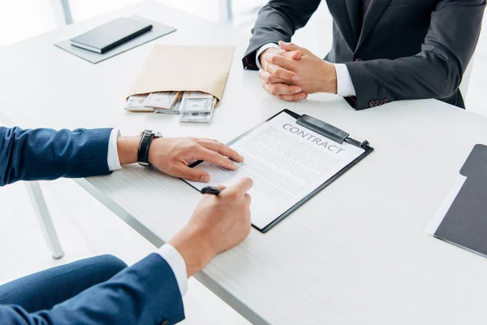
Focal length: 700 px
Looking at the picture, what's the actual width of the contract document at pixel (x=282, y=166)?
~0.17 m
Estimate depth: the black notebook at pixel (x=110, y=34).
~1.76 m
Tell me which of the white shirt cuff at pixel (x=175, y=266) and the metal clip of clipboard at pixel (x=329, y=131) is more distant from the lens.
the metal clip of clipboard
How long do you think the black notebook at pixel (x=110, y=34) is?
~0.20 m
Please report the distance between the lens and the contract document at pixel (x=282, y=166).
~1.30 m
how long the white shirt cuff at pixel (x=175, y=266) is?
~0.08 m
